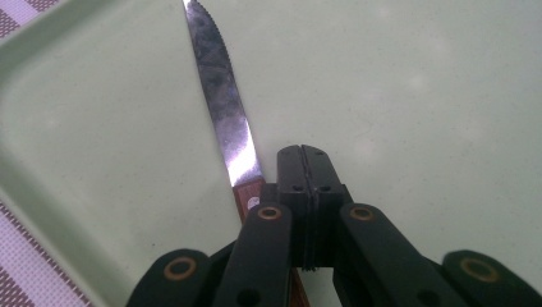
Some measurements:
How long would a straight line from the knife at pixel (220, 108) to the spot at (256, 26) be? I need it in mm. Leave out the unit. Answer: 49
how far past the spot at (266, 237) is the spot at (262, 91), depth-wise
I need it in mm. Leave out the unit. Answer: 65
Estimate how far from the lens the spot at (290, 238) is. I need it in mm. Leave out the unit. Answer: 62
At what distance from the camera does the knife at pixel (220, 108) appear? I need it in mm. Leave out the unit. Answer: 123
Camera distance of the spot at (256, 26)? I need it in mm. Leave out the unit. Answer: 139
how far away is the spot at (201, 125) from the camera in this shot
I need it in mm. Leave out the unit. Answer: 121
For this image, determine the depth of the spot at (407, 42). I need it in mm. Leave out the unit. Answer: 140
